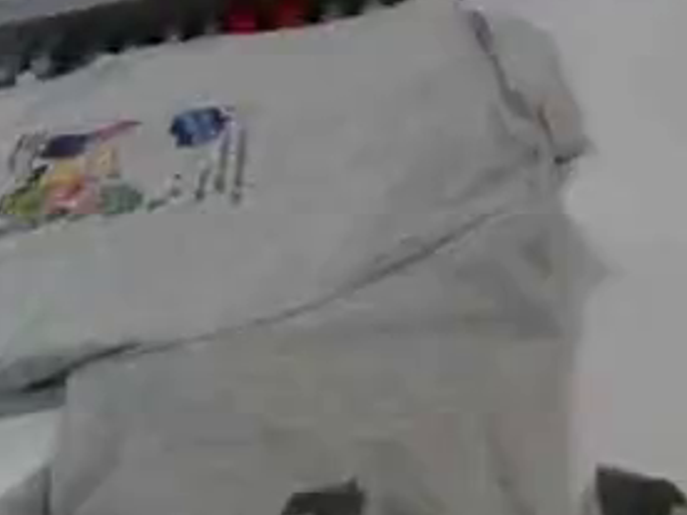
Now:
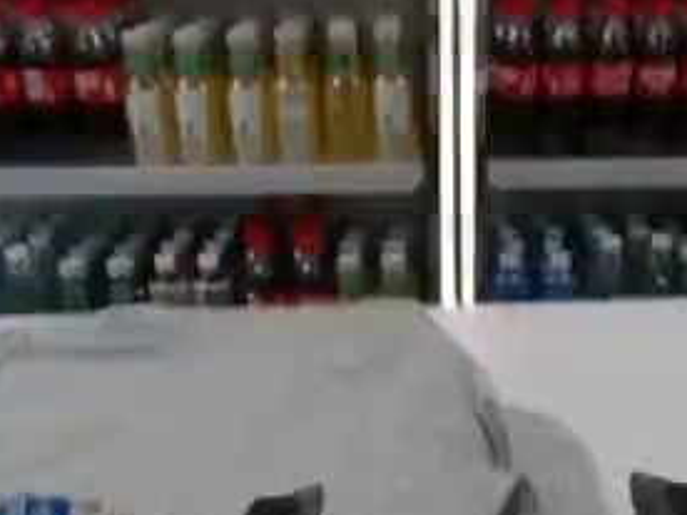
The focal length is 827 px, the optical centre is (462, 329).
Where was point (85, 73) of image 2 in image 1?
out of view
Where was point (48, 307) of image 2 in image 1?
hidden
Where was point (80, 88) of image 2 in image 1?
out of view
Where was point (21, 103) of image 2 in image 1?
out of view
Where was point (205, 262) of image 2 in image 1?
hidden
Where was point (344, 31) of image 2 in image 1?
out of view
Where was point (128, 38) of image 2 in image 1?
out of view
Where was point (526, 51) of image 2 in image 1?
out of view
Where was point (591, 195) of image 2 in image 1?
out of view
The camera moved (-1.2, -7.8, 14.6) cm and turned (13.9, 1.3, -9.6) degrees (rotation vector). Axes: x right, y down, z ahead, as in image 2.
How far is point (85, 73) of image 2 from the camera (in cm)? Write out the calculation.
Match in image 1: out of view, so can't triangulate
Depth: about 118.4 cm
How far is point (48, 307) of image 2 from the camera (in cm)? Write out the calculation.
Match in image 1: hidden, so can't triangulate
Depth: about 130.2 cm
